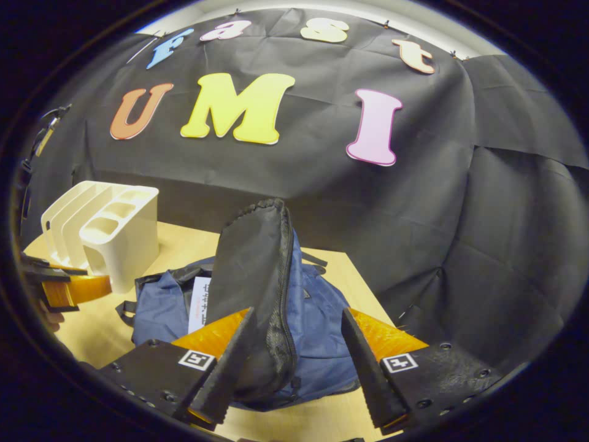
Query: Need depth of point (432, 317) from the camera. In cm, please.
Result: 61.2
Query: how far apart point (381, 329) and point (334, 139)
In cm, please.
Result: 59.3
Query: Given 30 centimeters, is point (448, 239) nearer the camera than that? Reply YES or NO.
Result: NO
